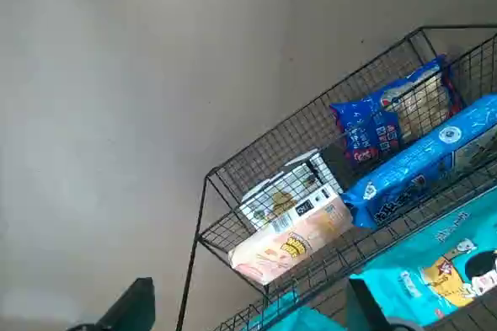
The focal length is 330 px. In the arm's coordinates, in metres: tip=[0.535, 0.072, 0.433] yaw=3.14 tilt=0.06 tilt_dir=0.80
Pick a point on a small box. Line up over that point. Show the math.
Small box: at (318, 218)
Where the gripper would land: (277, 159)
Gap right in the image ≈ 0.054 m
Gap up in the image ≈ -0.044 m
Image right, in the arm's axes = (cos(yaw), sin(yaw)) = (cos(3.14), sin(3.14)) = (-1.000, 0.002)
Image up, in the arm's axes = (-sin(yaw), cos(yaw)) = (-0.002, -1.000)
Move = gap right · image right + gap up · image up = 0.054 · (-1.000, 0.002) + (-0.044) · (-0.002, -1.000) = (-0.054, 0.044) m
Goal = tip + move = (0.535, 0.072) + (-0.054, 0.044) = (0.481, 0.116) m
Distance to move = √((-0.054)² + 0.044²) = 0.070 m
Already lined up (within 0.02 m)? 0.070 ≥ 0.02, so no
